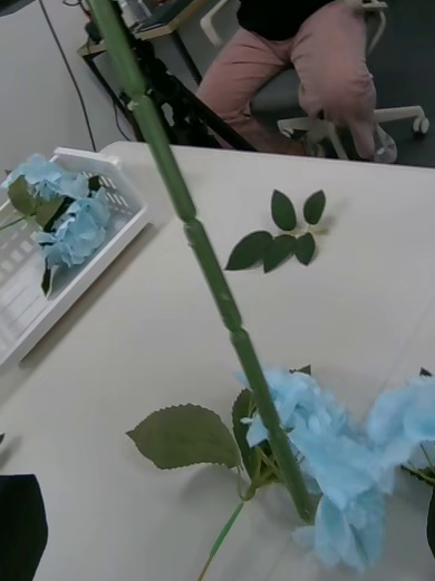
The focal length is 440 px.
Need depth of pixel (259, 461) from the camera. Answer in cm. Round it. 36 cm
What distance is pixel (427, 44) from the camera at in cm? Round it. 199 cm
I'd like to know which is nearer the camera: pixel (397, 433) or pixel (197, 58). Pixel (397, 433)
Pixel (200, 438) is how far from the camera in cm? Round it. 37 cm
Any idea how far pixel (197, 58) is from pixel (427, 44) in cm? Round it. 113 cm
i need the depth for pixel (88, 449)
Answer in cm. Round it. 50 cm
